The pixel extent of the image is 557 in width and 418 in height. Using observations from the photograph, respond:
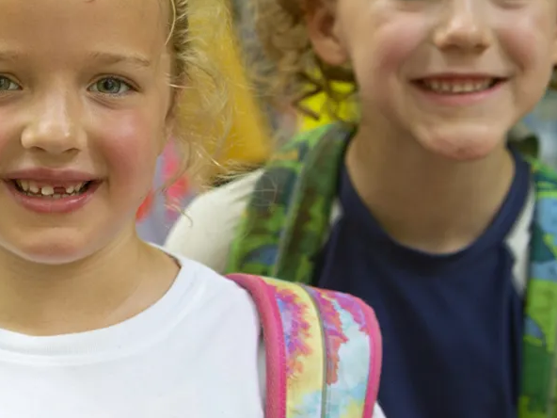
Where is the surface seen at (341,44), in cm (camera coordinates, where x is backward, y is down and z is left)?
(-164, -21, -8)

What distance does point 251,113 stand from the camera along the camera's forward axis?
228 cm

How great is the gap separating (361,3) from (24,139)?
56 centimetres

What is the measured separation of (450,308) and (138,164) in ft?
1.73

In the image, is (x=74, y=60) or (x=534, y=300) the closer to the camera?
(x=74, y=60)

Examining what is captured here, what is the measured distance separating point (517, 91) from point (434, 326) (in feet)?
0.98

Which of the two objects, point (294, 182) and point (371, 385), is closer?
point (371, 385)

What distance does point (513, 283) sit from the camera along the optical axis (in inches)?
61.9

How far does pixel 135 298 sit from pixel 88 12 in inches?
11.9

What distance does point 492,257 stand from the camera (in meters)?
1.58

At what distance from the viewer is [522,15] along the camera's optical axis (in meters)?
1.50

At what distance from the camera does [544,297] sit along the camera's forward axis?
153 centimetres

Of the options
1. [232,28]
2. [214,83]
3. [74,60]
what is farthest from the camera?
[232,28]

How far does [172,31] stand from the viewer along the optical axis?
49.9 inches

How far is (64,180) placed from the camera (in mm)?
1174

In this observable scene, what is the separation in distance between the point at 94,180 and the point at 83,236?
6 cm

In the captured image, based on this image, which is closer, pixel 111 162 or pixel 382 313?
pixel 111 162

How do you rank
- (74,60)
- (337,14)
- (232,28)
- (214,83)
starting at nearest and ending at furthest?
(74,60) → (214,83) → (337,14) → (232,28)

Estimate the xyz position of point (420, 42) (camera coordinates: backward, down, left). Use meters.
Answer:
(-1.48, -0.19, -0.16)

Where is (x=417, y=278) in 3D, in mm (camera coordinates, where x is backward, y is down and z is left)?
(-1586, 85, -171)

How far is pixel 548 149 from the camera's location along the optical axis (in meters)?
2.62

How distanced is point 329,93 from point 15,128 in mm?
705

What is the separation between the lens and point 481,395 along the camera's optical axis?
1.54m
